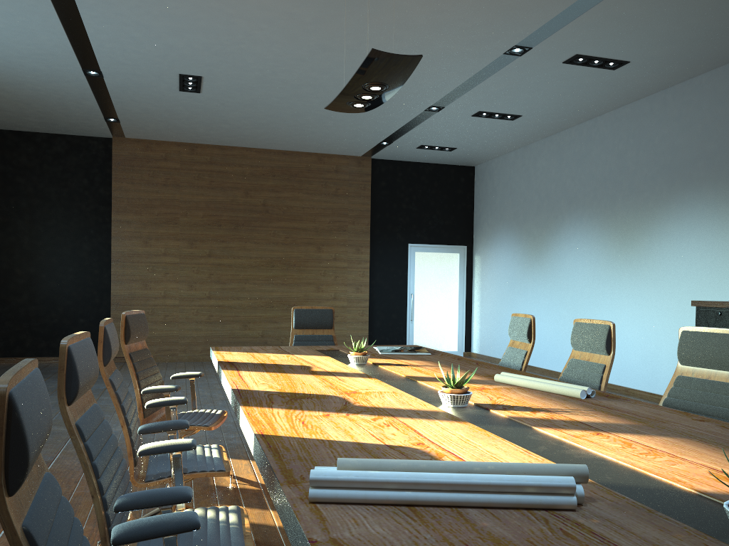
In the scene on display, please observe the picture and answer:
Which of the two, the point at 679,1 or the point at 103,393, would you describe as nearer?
the point at 679,1

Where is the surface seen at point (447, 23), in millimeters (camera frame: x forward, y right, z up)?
(5729, 753, 2532)

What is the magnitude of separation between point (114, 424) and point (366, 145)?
653cm

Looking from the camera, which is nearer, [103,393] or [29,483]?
[29,483]

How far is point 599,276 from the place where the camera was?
8.57m

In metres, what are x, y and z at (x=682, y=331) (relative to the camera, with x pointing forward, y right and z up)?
(3.32, 1.68, -0.16)

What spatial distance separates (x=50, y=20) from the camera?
19.0ft

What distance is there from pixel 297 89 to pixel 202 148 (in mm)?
3572

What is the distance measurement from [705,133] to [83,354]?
6976 millimetres

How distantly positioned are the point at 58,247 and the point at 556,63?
800cm

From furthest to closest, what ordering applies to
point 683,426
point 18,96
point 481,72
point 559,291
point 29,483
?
point 559,291 → point 18,96 → point 481,72 → point 683,426 → point 29,483

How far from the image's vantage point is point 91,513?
3535 mm

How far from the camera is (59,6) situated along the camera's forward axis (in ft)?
18.1

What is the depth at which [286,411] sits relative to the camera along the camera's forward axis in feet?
8.13

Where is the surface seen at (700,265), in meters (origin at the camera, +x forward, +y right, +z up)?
(6.92, 3.68, 0.40)

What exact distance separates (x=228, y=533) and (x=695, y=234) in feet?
21.4

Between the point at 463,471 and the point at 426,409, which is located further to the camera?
the point at 426,409

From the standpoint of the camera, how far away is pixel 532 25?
5728mm

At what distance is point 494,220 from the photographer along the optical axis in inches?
452

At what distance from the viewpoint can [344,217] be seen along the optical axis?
1144 cm

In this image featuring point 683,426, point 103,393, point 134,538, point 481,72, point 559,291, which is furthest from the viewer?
point 559,291

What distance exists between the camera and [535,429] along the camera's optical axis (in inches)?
88.7

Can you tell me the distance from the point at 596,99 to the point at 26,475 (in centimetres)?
816
